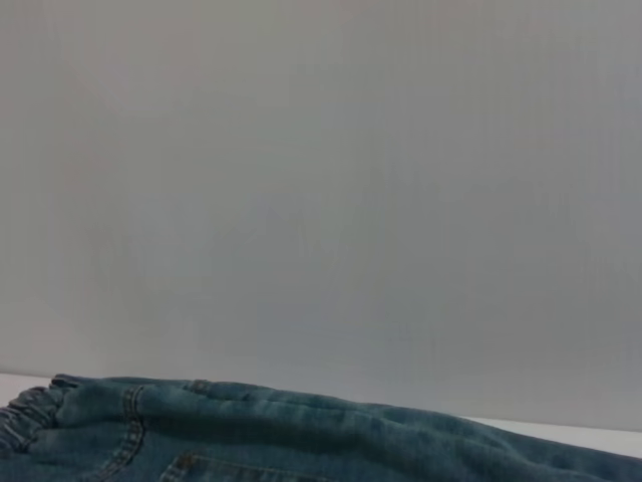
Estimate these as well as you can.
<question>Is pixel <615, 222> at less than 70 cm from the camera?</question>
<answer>Yep</answer>
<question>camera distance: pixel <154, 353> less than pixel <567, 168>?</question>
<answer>Nope</answer>
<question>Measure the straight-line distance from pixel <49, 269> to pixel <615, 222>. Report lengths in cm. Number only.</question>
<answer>40.6</answer>
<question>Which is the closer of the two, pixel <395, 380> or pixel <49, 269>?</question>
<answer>pixel <395, 380></answer>
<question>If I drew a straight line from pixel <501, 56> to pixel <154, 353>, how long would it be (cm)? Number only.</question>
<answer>33.0</answer>
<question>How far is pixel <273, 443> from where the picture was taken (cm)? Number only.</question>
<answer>36.8</answer>
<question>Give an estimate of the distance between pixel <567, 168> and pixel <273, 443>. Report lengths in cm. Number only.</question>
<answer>23.2</answer>
